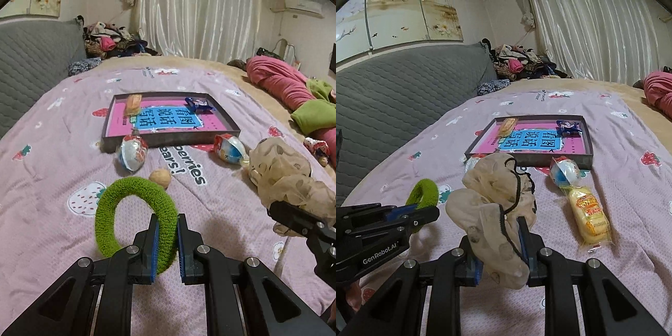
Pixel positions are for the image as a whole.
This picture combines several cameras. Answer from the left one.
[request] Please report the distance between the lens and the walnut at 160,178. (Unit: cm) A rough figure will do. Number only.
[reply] 24
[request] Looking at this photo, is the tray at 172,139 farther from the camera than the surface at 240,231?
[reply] yes
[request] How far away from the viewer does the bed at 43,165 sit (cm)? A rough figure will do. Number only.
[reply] 26
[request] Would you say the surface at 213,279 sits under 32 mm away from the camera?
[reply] no
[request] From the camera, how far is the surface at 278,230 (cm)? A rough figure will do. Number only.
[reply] 11
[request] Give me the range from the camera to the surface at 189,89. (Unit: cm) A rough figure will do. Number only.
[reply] 55
